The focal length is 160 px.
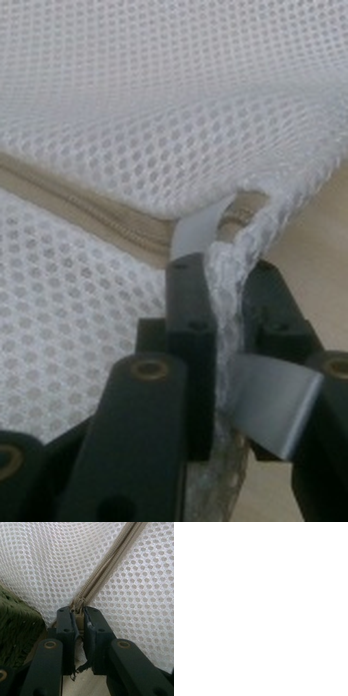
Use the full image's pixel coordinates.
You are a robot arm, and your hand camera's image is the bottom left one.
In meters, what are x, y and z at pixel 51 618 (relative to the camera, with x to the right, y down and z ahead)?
(-0.025, 0.007, 0.108)

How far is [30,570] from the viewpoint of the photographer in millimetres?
122

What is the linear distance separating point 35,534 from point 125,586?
0.094 meters

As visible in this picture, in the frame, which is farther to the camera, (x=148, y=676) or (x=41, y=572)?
(x=41, y=572)

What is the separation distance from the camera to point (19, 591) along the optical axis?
121 mm

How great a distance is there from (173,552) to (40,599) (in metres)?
0.093

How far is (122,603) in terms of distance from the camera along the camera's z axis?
0.345ft

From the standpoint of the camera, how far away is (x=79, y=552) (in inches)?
4.89

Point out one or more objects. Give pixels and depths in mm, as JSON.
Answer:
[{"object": "beige zipper", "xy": [106, 569], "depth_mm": 113}]

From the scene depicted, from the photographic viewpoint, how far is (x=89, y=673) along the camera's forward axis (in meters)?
0.093

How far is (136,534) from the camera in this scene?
0.113 m

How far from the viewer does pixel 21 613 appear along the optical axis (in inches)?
3.44

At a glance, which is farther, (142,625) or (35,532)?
(35,532)

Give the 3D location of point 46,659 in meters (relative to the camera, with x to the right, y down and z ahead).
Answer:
(-0.016, 0.020, 0.061)

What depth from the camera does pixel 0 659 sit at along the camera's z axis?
9.0 centimetres

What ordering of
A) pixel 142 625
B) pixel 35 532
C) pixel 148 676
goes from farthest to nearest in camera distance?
pixel 35 532
pixel 142 625
pixel 148 676

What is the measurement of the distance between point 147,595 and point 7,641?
0.089 metres
